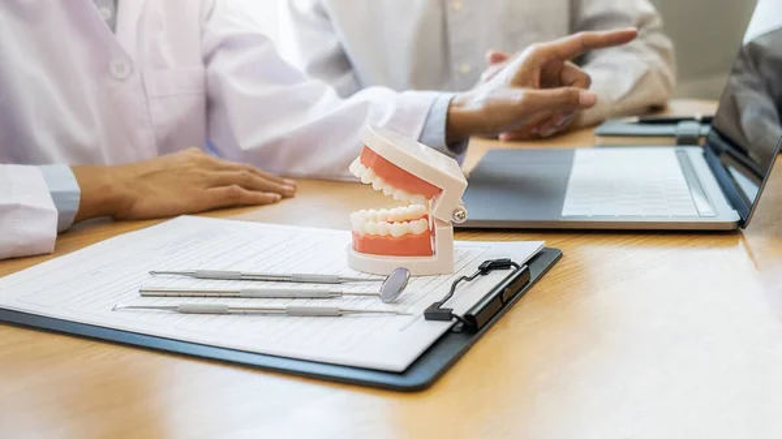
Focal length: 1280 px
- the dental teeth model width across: 6.8 cm.
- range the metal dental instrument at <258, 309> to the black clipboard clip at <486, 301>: 12.8 cm.
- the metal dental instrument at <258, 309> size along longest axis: 16.8 cm.
